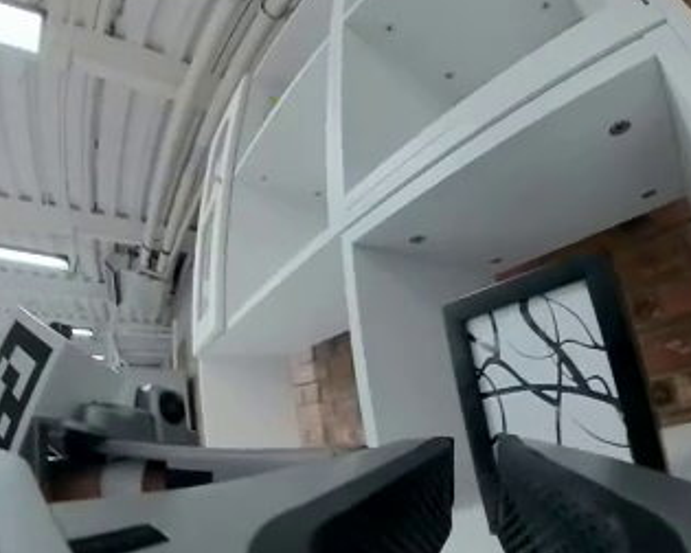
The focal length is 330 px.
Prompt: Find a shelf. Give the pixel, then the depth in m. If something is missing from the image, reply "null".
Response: (x=428, y=128), 0.220 m

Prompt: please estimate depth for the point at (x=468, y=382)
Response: around 0.190 m

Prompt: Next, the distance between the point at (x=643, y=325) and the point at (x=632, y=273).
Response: around 0.071 m

